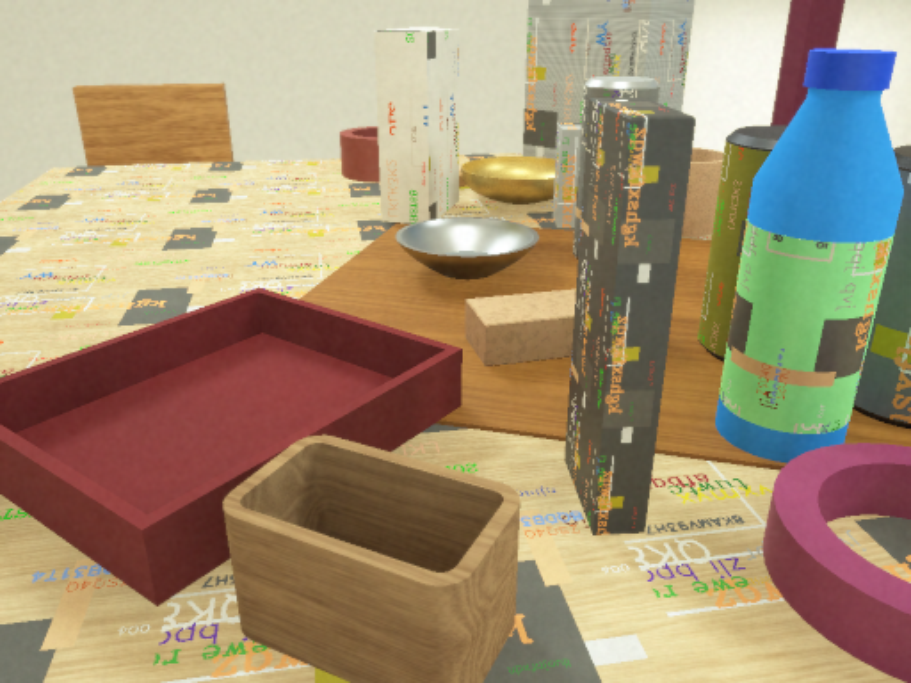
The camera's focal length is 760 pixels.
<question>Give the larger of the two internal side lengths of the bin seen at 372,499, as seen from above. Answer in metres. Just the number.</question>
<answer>0.072</answer>
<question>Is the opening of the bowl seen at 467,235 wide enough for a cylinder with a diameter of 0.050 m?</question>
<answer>Yep</answer>
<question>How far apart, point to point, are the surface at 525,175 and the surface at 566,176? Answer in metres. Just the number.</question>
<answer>0.171</answer>
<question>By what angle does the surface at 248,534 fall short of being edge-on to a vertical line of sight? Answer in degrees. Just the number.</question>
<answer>0</answer>
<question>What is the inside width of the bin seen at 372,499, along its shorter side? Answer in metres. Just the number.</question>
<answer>0.041</answer>
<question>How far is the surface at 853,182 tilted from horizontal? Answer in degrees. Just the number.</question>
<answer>66</answer>
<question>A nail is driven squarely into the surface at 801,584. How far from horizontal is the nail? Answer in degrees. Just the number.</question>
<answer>0</answer>
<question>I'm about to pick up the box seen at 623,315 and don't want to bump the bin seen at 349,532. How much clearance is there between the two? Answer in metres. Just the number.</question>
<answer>0.050</answer>
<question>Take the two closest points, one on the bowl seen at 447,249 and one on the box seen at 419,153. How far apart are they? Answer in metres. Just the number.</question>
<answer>0.078</answer>
